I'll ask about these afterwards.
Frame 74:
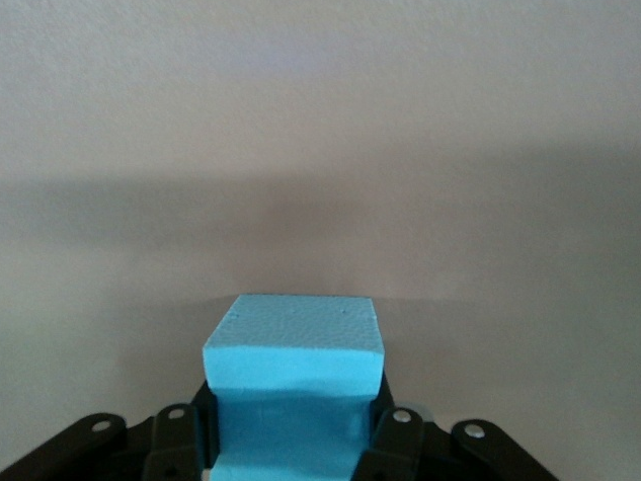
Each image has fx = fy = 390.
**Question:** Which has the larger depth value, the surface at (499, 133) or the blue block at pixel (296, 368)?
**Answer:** The surface at (499, 133).

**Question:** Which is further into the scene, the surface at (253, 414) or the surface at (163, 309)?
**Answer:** The surface at (163, 309) is further.

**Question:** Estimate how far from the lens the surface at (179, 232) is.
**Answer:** 17.1 cm.

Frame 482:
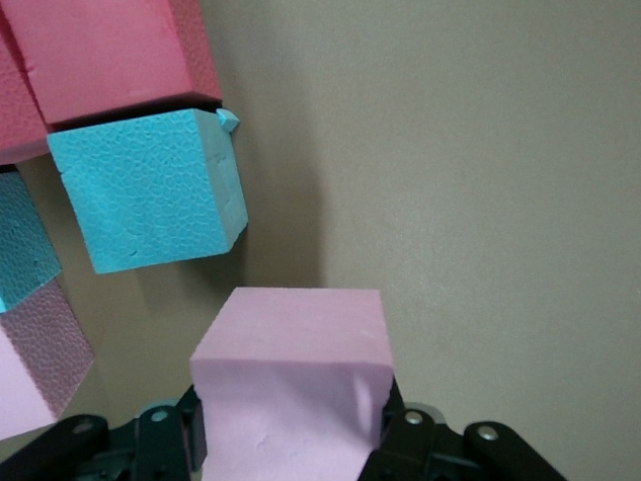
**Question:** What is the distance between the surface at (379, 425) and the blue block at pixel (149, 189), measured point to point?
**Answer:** Best guess: 12.2 cm.

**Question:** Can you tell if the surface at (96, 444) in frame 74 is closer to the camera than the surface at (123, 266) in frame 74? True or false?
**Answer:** true

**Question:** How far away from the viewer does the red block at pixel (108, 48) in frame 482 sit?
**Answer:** Approximately 14.4 cm.

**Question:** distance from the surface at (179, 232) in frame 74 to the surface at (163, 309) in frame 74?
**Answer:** About 4.1 cm, straight-line.

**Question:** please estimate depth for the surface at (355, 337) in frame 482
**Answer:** The camera is 12.8 cm from the surface at (355, 337) in frame 482.

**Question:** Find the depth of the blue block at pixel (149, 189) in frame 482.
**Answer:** Estimated at 15.7 cm.

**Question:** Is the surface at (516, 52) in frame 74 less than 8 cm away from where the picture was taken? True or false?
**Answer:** false

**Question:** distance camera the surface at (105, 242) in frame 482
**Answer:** It's about 16.2 cm away.

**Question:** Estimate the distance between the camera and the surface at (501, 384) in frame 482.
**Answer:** Its depth is about 25.7 cm.

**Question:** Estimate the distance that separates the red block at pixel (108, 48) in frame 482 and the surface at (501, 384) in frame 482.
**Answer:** It comes to 28.2 cm.

